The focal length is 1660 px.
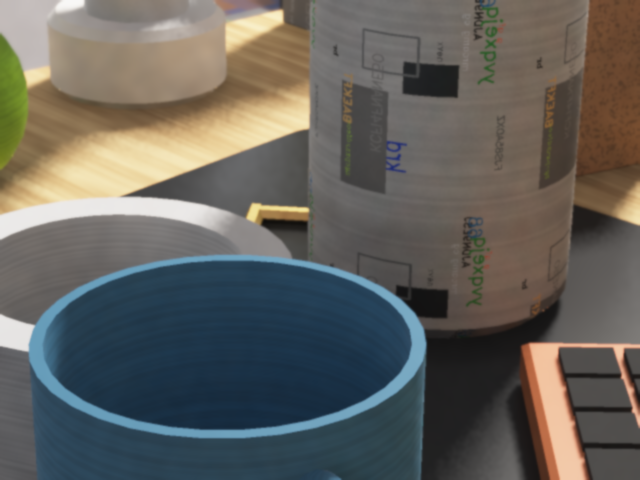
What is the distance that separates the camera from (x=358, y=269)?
51.8 cm

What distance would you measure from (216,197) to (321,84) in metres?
0.128

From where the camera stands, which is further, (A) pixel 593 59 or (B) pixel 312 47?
(A) pixel 593 59

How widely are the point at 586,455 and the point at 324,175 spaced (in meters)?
0.137

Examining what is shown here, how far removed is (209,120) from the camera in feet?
2.319

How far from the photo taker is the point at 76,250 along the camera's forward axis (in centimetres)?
49.1

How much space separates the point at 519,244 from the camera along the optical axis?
20.10 inches

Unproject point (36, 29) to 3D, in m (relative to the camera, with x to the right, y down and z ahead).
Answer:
(-0.291, -0.216, 1.705)

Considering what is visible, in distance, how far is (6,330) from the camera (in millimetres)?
420

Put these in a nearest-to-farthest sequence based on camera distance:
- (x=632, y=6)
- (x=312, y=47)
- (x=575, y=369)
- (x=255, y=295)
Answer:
(x=255, y=295) < (x=575, y=369) < (x=312, y=47) < (x=632, y=6)

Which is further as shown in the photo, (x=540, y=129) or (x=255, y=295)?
(x=540, y=129)

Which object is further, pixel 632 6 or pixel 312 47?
pixel 632 6

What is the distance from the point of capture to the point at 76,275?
495 millimetres

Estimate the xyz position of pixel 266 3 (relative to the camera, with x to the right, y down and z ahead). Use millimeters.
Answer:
(-123, -544, 3821)

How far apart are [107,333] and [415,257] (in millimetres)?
145

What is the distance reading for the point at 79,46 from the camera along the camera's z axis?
2.328ft

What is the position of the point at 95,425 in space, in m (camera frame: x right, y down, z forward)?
(-0.044, 0.036, 0.327)

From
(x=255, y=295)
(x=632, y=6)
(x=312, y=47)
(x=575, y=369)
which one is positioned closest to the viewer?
(x=255, y=295)

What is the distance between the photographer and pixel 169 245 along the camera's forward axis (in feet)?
1.611

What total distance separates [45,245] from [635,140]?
0.271m

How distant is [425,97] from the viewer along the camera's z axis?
48.6 cm

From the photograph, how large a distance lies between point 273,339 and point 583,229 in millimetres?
231

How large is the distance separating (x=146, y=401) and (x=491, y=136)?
0.481ft
